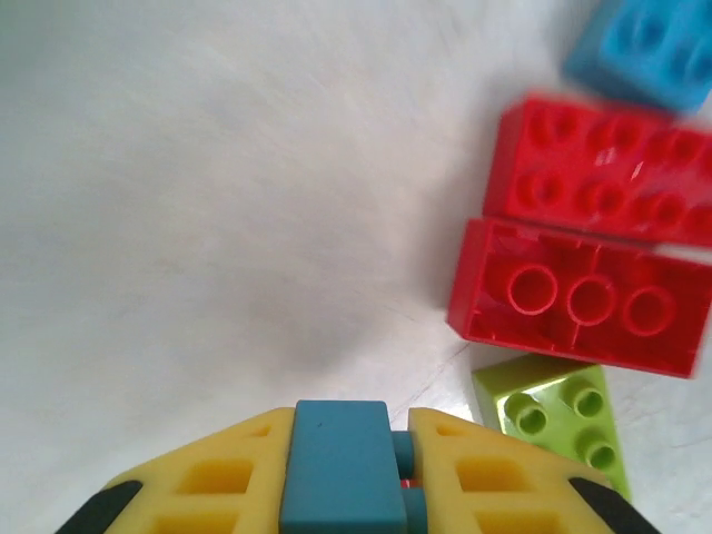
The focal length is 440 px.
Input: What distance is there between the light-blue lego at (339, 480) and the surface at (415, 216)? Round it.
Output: It comes to 8 centimeters.
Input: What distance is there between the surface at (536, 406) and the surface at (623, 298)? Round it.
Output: It comes to 4 centimeters.
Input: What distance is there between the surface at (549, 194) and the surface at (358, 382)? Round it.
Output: It comes to 8 centimeters.
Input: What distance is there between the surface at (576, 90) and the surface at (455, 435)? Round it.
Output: It comes to 11 centimeters.
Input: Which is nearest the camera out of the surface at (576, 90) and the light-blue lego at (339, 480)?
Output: The light-blue lego at (339, 480) is nearer the lens.
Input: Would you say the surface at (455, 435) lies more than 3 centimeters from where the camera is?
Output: yes
